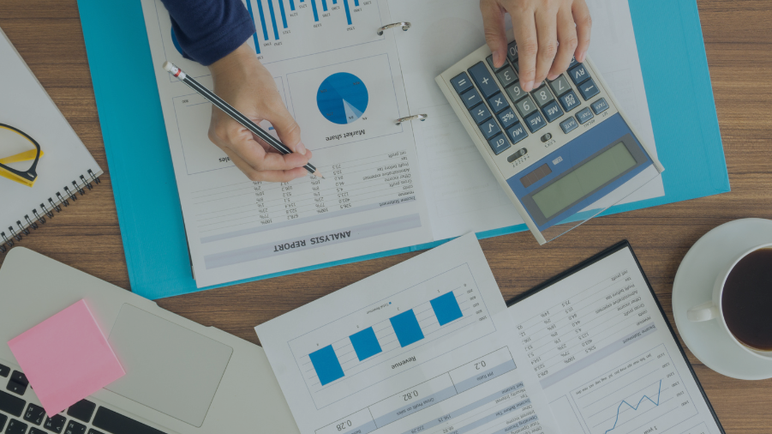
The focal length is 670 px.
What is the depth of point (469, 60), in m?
0.566
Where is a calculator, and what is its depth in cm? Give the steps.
Pixel: (550, 139)
Endpoints: (450, 67), (628, 195)
Apparent span = sqrt((628 - 450)^2 + (195 - 67)^2) = 219 px
Physical span: about 18.3 cm
Depth = focal length * physical span / apparent span = 670 * 18.3 / 219 = 56.0 cm
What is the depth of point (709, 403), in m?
0.581
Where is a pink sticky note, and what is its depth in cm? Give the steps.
Pixel: (66, 358)
Endpoints: (30, 381), (103, 334)
Apparent span = sqrt((103 - 30)^2 + (381 - 334)^2) = 87 px
Physical span: about 7.4 cm
Depth = focal length * physical span / apparent span = 670 * 7.4 / 87 = 57.0 cm
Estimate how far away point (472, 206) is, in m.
0.585
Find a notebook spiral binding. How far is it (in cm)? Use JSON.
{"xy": [25, 226], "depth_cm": 58.5}
